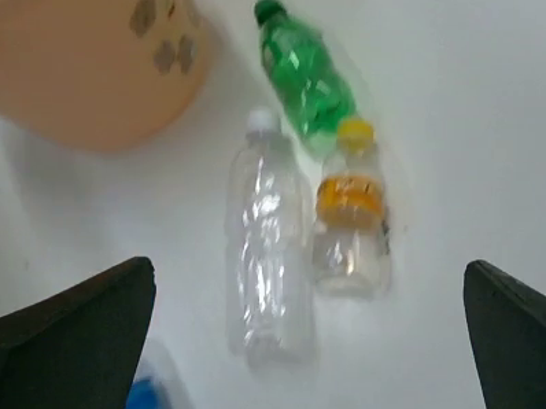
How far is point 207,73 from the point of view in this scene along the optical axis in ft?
1.80

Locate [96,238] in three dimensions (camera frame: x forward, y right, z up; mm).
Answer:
(526, -165, -32)

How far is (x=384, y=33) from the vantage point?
520 mm

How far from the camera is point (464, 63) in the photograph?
0.49 metres

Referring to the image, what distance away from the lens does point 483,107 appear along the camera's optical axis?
0.48 m

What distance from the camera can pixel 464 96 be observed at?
1.590ft

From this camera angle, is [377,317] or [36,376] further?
[377,317]

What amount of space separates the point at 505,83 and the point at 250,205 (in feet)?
0.86

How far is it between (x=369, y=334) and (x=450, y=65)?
0.858ft

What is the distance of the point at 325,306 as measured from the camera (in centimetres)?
46.0

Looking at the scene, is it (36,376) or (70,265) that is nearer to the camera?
(36,376)

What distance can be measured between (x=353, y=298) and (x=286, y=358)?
0.08 m

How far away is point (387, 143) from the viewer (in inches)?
19.21

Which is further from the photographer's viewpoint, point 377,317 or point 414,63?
point 414,63

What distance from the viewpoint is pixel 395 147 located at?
19.11 inches

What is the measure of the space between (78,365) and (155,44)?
1.220 ft

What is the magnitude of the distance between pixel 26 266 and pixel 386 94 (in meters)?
0.38

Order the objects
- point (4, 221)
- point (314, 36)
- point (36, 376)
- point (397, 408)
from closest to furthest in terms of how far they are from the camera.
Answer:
point (36, 376) < point (397, 408) < point (314, 36) < point (4, 221)

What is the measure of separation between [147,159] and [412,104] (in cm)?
26.0

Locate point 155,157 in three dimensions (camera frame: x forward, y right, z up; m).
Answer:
(0.536, -0.113, 0.046)

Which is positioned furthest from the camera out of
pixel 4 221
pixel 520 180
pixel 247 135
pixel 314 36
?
pixel 4 221

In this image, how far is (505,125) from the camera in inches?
18.45

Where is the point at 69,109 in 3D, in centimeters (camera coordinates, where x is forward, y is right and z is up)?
(45.6, -16.5, 7.8)
